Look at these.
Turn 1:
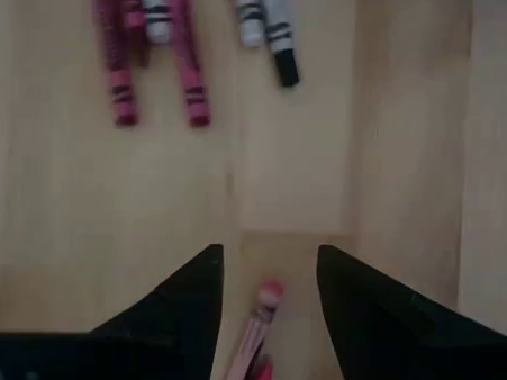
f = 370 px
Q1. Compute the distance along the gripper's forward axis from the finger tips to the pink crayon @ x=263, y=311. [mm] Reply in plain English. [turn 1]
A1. The forward offset of the pink crayon @ x=263, y=311 from the gripper's fingertips along the tool axis is 19 millimeters.

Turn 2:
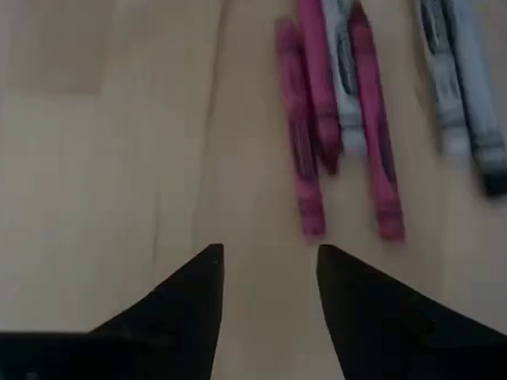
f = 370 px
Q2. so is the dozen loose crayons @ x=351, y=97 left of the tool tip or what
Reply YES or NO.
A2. NO

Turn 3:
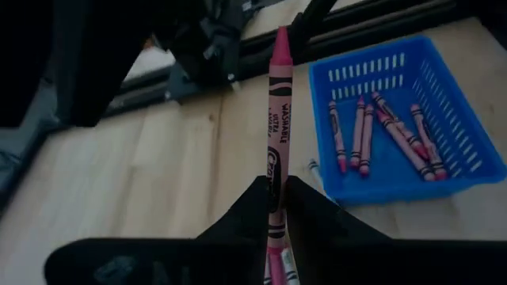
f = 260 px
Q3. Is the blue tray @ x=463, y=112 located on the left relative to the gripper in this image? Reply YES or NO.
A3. NO

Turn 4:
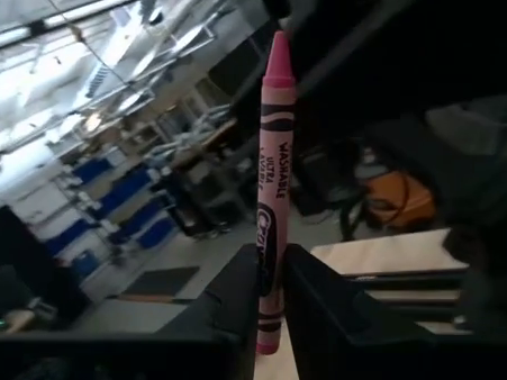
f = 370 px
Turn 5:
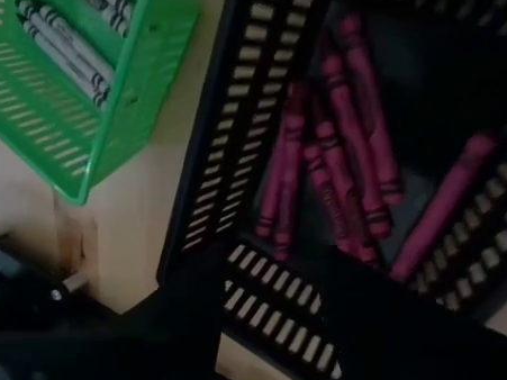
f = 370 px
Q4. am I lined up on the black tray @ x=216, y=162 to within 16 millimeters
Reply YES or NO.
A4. NO

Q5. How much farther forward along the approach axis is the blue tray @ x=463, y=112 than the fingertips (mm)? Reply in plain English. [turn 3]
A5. Along the tool axis, the blue tray @ x=463, y=112 sits beyond the tool tip by 92 millimeters.

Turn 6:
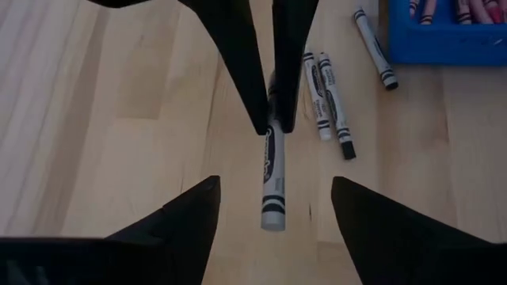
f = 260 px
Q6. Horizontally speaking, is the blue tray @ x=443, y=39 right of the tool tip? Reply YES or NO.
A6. YES

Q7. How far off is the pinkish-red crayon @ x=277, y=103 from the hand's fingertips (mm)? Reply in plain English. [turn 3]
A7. From the end effector fingertips to the pinkish-red crayon @ x=277, y=103 it is 38 millimeters.

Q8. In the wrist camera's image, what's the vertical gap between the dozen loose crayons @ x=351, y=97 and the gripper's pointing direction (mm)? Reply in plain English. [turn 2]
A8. According to the wrist camera, the dozen loose crayons @ x=351, y=97 sit relative to the claw's center line at 45 millimeters up.

